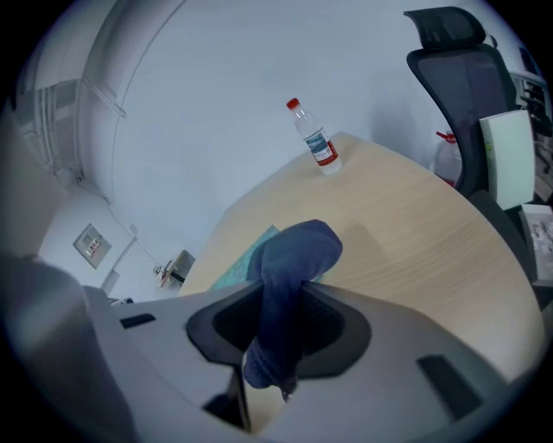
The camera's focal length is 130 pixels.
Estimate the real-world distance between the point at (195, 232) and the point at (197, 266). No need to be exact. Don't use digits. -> ninety centimetres
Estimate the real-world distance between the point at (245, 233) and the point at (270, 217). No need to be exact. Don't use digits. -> twelve centimetres
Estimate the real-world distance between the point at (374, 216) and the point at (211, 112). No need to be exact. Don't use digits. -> ninety-four centimetres
